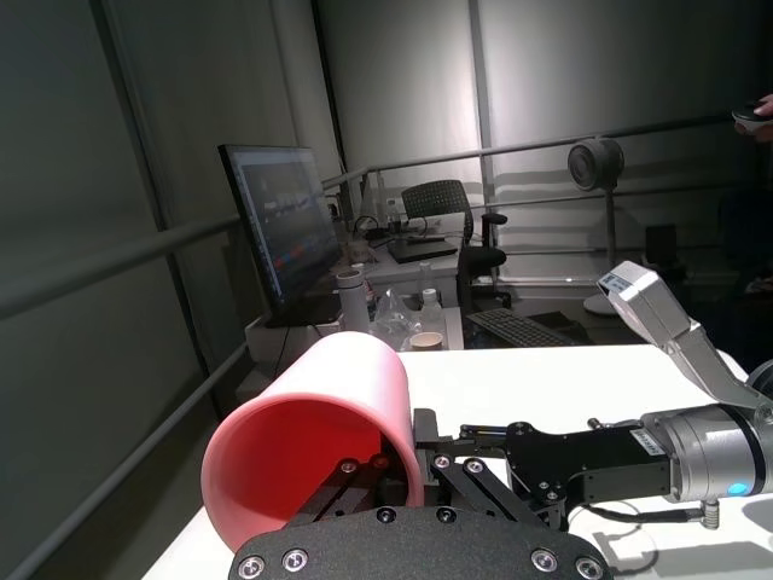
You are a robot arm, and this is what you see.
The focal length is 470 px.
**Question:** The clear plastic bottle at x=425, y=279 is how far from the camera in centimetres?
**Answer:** 150.3

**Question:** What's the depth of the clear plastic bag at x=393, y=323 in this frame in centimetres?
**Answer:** 120.9

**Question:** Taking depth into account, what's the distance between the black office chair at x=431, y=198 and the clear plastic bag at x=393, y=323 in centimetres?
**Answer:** 226.2

